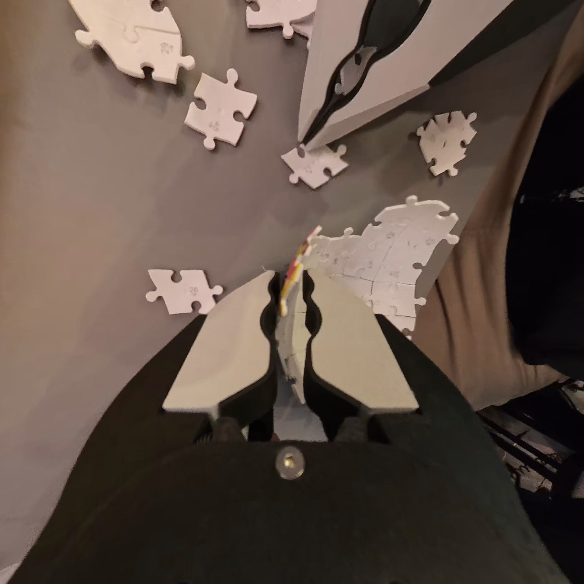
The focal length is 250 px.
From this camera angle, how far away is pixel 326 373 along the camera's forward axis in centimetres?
7.1

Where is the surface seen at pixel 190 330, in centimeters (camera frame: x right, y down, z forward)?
(-3.5, 1.4, 8.6)

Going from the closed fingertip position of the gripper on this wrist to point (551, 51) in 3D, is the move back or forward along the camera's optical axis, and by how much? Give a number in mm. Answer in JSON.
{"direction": "forward", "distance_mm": 63}

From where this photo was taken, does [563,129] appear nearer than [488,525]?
No

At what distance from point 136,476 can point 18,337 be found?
0.125 m

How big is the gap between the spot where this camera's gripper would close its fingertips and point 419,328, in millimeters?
195

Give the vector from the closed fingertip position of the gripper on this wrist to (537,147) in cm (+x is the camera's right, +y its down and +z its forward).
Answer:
(23.7, -12.9, 9.4)

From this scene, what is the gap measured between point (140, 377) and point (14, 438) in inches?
4.92

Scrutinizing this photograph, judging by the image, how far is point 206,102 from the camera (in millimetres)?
125

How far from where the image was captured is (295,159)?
148 mm

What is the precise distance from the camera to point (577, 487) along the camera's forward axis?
23.3 centimetres

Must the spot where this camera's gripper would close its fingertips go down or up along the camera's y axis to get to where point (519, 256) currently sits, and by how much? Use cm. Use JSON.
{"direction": "up", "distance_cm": 2.7}

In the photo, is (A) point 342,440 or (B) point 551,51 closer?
(A) point 342,440

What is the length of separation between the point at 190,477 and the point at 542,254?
0.328m

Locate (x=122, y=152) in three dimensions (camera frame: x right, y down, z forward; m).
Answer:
(-0.082, -0.067, 0.118)

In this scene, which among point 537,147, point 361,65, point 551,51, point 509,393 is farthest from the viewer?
point 509,393

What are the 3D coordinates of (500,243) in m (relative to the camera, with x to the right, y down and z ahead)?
(0.217, -0.050, 0.255)

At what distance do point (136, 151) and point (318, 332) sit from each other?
12.3cm

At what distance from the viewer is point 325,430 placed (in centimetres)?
19.9

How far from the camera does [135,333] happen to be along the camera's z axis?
137 mm

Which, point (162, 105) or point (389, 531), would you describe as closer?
point (389, 531)

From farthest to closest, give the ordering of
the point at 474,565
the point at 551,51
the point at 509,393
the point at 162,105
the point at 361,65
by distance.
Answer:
the point at 509,393
the point at 551,51
the point at 361,65
the point at 162,105
the point at 474,565

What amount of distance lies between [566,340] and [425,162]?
222 millimetres

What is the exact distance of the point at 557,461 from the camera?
130.3 cm

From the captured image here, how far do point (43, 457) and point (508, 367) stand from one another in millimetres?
422

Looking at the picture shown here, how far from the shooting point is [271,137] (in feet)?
0.463

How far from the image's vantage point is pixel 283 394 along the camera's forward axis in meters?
0.181
